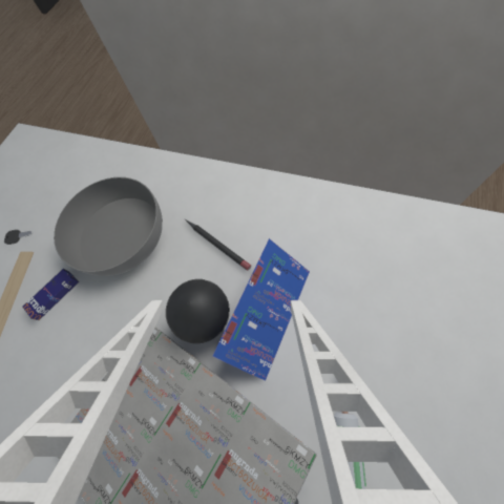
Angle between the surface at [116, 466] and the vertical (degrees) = 76°
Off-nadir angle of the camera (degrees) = 24°
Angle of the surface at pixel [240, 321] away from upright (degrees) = 44°
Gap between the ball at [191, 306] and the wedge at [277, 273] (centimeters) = 0.7 cm
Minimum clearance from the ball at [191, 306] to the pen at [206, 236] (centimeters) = 4.6 cm
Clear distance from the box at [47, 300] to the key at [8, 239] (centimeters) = 10.1 cm
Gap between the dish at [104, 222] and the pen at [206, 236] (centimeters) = 3.0 cm
